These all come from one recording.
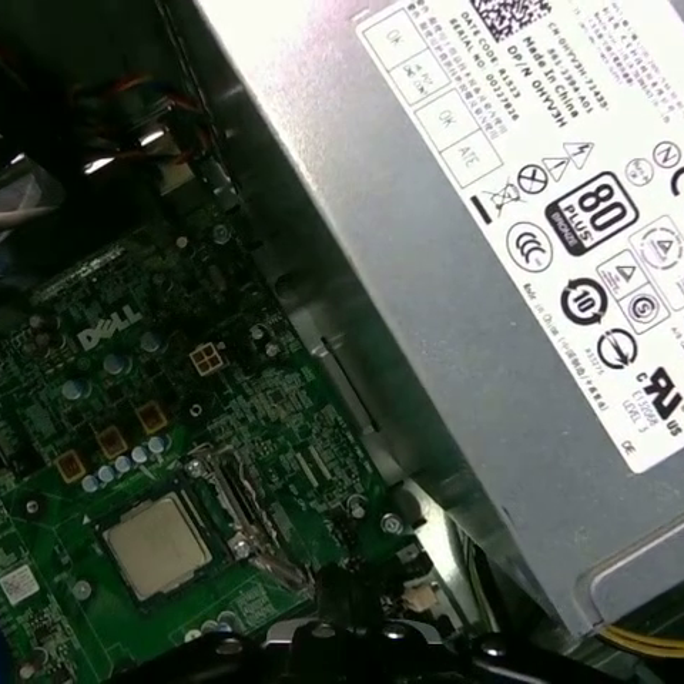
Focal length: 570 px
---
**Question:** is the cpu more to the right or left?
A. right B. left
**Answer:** B

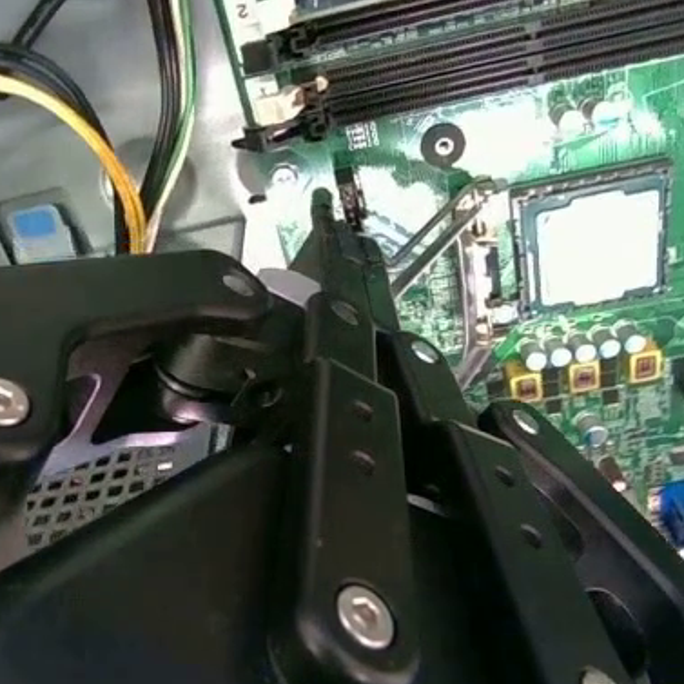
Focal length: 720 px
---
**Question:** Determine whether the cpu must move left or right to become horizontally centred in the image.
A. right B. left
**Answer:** B

